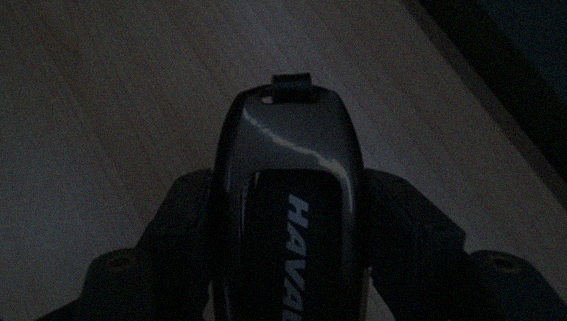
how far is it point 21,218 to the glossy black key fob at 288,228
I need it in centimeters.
16.4 centimetres
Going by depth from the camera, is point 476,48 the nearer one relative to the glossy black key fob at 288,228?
no
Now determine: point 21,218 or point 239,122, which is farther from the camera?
point 21,218
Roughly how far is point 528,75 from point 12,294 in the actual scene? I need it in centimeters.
25.7 centimetres
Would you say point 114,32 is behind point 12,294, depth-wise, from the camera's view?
yes
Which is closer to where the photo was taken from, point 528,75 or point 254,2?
point 528,75
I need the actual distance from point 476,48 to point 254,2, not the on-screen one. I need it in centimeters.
11.0 centimetres
